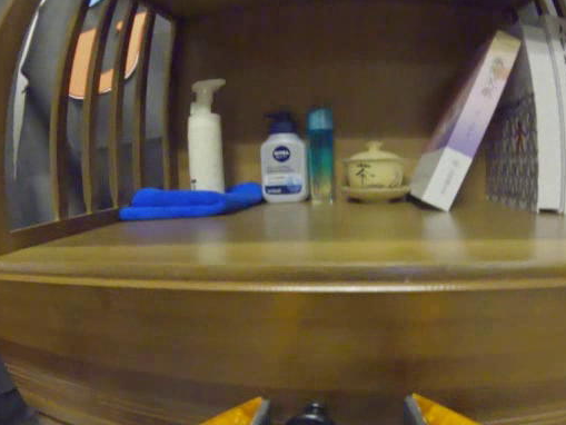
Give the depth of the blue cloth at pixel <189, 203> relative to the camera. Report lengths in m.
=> It's 0.389 m away.
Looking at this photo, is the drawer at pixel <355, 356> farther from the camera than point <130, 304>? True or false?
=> false
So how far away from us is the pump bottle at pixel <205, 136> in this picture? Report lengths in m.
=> Somewhere near 0.457 m.
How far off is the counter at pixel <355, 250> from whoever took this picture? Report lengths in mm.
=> Its depth is about 179 mm.
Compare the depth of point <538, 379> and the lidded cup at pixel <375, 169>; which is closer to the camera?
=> Point <538, 379>.
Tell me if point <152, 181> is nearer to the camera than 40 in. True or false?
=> true
